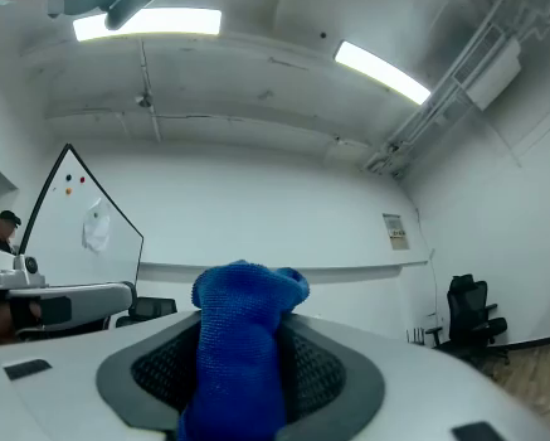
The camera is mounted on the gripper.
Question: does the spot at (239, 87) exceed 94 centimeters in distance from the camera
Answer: Yes

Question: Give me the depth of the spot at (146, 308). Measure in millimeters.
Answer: Approximately 1045 millimeters.

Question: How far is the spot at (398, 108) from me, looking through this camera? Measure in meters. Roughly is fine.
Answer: I'd estimate 2.22 meters.

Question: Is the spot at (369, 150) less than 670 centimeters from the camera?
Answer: Yes

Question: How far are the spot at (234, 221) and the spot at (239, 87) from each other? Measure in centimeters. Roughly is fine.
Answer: That's roughly 150 centimeters.

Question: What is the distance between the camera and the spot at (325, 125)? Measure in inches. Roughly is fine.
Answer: Roughly 95 inches from the viewpoint.

